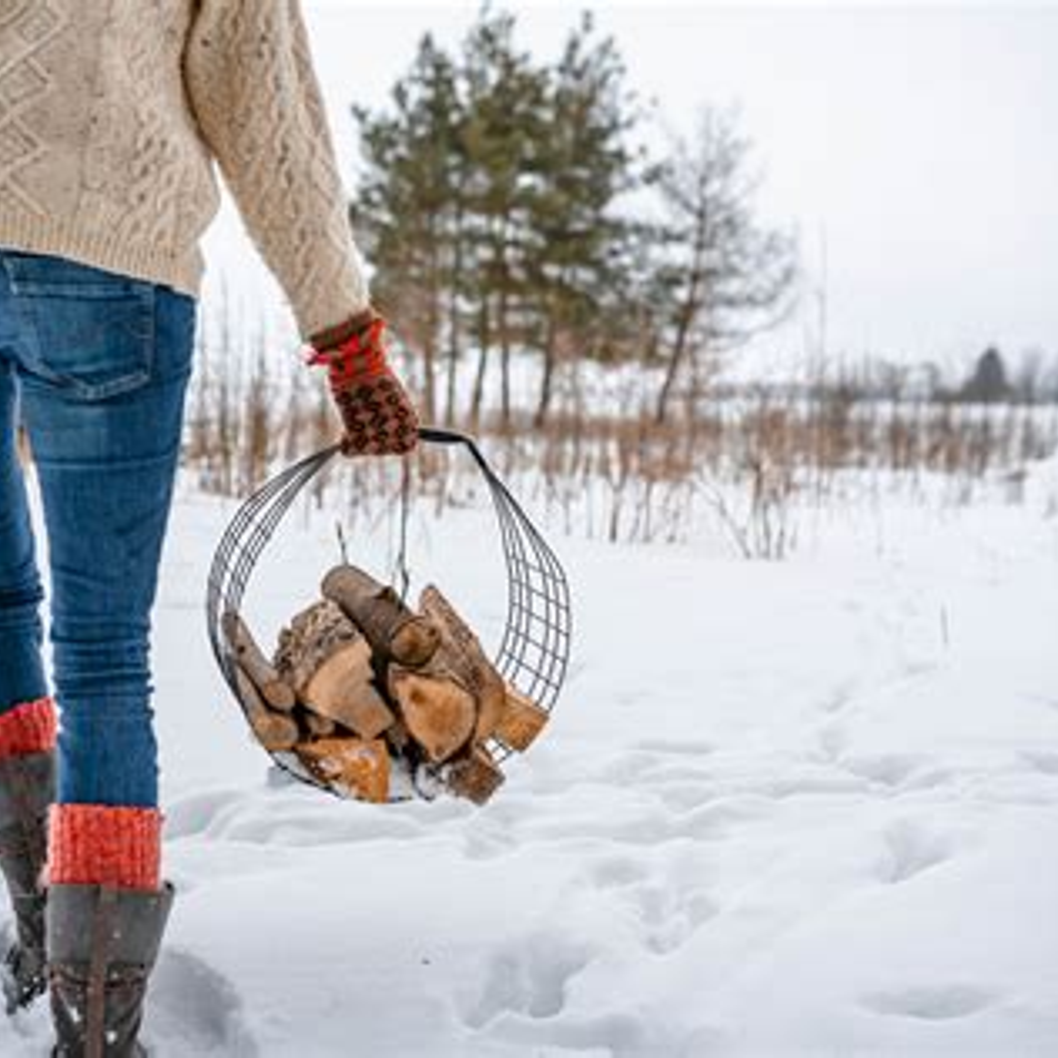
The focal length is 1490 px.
Operator: Along whichever side is longest, how long is the red knit boot cuff at pixel 105,845?
A. 0.17 m
B. 0.11 m
C. 0.24 m
D. 0.36 m
Robot: B
